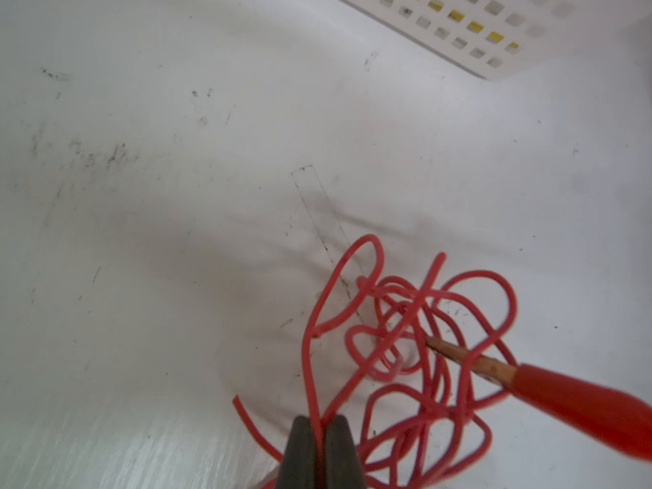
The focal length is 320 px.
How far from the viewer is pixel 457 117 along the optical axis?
184 mm

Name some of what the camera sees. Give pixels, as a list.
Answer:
- red alligator clip [607,409]

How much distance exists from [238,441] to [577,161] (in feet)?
0.775

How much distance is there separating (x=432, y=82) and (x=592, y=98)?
0.363 ft

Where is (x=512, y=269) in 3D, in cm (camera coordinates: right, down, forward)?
(10.2, 1.3, 17.5)

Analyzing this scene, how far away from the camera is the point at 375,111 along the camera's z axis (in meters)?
0.173

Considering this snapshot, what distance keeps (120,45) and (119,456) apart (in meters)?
0.170

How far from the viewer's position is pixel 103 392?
0.416 ft

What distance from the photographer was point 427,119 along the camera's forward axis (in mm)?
179

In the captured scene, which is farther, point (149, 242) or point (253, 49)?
point (253, 49)

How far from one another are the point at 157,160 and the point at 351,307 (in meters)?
0.109

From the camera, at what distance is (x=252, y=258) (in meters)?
0.148

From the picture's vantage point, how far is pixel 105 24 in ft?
0.495

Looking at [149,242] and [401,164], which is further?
[401,164]

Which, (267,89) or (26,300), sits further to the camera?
(267,89)

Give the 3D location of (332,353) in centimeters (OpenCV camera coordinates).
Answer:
(0.3, 4.8, 14.8)

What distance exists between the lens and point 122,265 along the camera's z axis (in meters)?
0.136

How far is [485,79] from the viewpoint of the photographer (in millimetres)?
185
